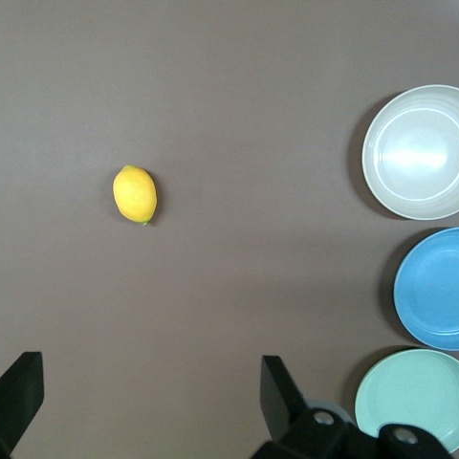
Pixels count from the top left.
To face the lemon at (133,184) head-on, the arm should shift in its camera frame up.
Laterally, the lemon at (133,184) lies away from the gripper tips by 2.1 in to the left.
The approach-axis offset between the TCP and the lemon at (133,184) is 15.4 in.
